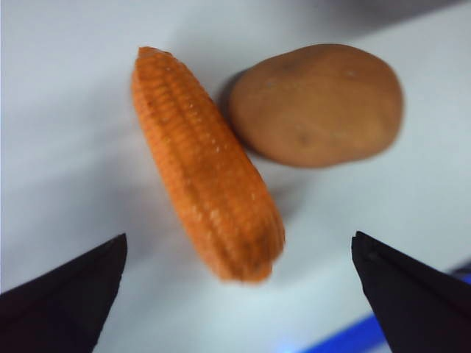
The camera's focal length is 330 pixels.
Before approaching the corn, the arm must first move 1.6 centimeters to the left and 2.4 centimeters up.
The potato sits 15.5 centimeters from the camera.
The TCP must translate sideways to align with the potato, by 3.5 centimeters to the right.
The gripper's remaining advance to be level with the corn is 3.2 centimeters.
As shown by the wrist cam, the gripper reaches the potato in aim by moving up.
